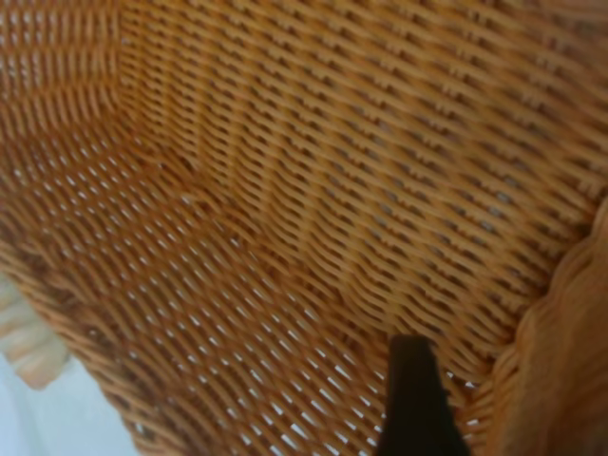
The camera is separated from pixel x=352, y=200 by 8.3 in.
The estimated depth of the woven wall at x=286, y=191 from the camera is 9.2 in.
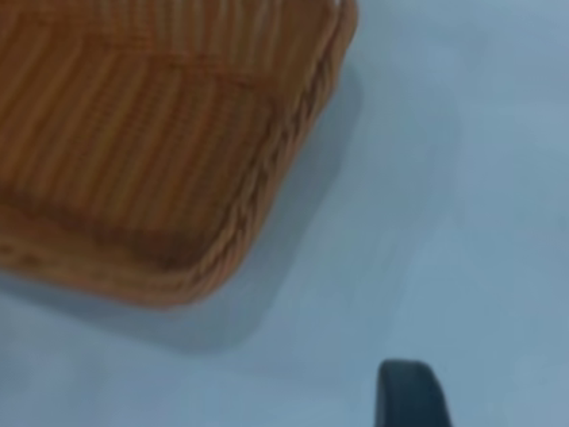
The camera is separated from the basket at x=227, y=249 by 14.0 in.
The estimated depth of pixel x=68, y=373 from the camera is 16.9 in.
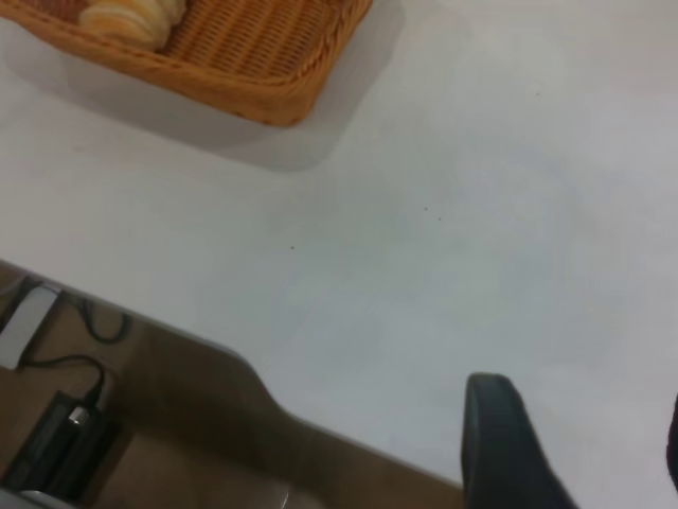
The camera is separated from the bread at x=128, y=19 by 18.6 in.
The estimated depth of the basket at x=266, y=64 from the camera is 20.1 in.
